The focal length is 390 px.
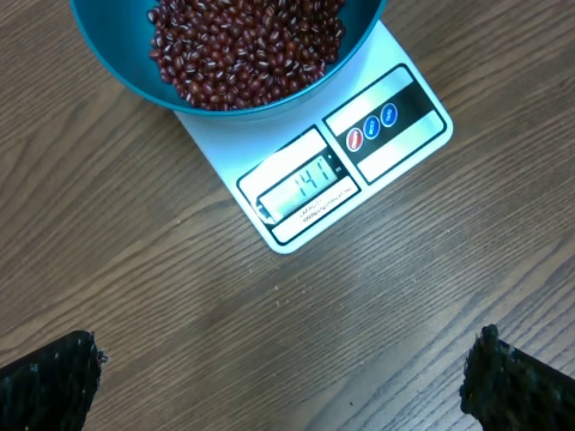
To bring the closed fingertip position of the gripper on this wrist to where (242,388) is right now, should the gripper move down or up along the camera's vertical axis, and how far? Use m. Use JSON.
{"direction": "down", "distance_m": 0.091}

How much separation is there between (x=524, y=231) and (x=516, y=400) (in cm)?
23.1

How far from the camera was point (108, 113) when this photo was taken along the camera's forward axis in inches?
11.80

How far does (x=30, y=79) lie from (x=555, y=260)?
0.42 metres

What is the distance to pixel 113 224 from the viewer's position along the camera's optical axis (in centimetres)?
29.4

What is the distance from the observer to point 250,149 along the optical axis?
26.7cm

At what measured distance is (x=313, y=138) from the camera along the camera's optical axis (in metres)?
0.27

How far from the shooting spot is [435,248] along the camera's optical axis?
10.86 inches

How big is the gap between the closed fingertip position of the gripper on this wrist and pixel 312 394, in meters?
0.20

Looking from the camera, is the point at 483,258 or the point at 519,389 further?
the point at 483,258

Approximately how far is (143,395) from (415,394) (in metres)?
0.20

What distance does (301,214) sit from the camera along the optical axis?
0.878 feet

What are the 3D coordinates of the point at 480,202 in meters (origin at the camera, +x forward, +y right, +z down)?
(0.276, 0.138, -0.009)

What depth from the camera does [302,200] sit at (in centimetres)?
26.7

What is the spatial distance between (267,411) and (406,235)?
0.527ft

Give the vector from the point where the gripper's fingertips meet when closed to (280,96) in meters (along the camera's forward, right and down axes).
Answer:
(0.139, -0.003, -0.106)

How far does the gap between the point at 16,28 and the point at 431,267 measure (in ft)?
1.22

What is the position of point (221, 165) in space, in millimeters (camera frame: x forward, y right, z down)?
(268, -46, -34)

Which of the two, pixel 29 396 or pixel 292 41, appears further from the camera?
pixel 292 41

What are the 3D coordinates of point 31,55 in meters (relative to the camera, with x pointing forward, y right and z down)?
(0.308, -0.203, -0.127)

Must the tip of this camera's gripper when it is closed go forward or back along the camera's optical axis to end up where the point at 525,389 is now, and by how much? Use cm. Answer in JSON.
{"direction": "back", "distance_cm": 2.1}

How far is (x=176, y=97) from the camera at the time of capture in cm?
24.0

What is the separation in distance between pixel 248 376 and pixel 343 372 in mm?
68

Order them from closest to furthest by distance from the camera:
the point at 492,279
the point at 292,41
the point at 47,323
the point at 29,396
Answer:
the point at 29,396, the point at 292,41, the point at 492,279, the point at 47,323

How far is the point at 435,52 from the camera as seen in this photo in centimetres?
28.4

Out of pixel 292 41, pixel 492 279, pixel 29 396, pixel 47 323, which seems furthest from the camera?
pixel 47 323
